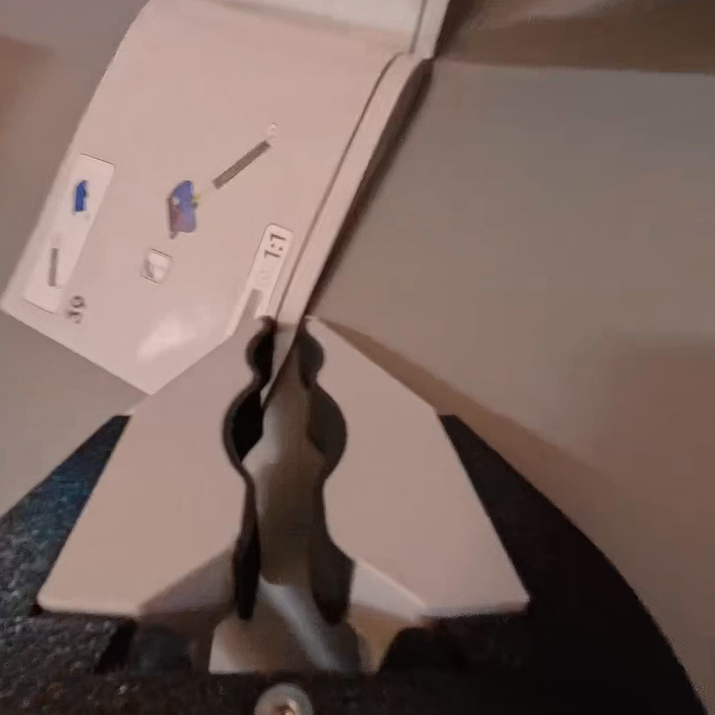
(1) Is the gap between the camera and point column 254, row 382 smaller than 200mm? Answer in JSON.
Solution: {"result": true}
(2) Could you check if point column 680, row 241 is closer to the camera than 61mm? Answer in JSON.
Solution: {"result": false}
(3) What depth does the camera see the instruction booklet @ column 209, row 181 at in mm? A rough figure will do. Answer in JSON.
Solution: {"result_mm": 163}
(4) In this photo, does point column 35, row 379 lie less than 400mm from the point the shot was taken from? Answer in JSON.
Solution: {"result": true}
(5) Identify whichever of point column 695, row 276 and point column 242, row 523 lies farther from the camera. Answer in JSON.
Solution: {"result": "point column 695, row 276"}
(6) How far away does point column 325, row 442 sit from the point where this was shot in mm? A rough figure will do. Answer in JSON.
Solution: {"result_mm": 107}
